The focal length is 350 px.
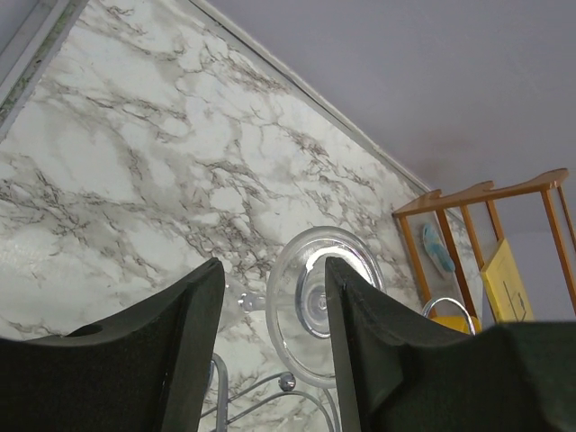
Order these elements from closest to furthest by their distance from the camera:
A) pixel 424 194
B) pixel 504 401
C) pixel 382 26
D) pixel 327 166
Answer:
pixel 504 401 < pixel 382 26 < pixel 327 166 < pixel 424 194

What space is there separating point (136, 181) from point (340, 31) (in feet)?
1.273

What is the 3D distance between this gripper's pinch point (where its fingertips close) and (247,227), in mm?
393

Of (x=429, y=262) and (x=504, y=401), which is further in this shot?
(x=429, y=262)

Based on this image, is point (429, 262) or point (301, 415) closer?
point (301, 415)

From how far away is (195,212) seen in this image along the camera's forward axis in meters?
0.488

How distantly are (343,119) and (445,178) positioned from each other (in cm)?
32.5

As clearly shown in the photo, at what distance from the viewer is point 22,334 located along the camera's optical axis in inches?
13.79

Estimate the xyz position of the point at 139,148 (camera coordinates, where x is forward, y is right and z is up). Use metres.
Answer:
(0.451, -0.196, 0.093)

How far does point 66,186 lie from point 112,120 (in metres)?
0.101

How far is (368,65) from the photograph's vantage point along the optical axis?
605 mm

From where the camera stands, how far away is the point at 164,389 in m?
0.079

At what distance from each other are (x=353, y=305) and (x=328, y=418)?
0.569 metres

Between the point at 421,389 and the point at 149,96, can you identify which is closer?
the point at 421,389

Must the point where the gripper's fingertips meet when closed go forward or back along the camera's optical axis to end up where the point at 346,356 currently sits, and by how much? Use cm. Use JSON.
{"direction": "back", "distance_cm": 5.5}

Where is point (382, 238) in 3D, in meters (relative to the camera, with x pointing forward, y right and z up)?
(0.744, 0.191, -0.036)

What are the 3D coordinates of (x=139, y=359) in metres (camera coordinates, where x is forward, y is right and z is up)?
(0.067, -0.029, -0.026)

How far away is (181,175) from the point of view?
0.482m

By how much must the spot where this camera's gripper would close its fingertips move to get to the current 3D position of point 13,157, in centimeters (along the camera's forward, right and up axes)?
(21.8, -28.6, 8.5)

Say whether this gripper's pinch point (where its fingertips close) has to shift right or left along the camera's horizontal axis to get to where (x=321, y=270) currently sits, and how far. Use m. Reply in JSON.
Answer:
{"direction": "right", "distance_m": 0.021}

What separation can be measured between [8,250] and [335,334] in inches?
15.01

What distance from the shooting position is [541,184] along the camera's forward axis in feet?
1.817

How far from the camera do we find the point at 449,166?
32.31 inches

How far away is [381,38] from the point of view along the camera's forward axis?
551 mm

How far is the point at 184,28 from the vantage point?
0.520 meters

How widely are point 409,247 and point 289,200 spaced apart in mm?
326

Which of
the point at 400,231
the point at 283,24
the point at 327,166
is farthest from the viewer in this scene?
the point at 400,231
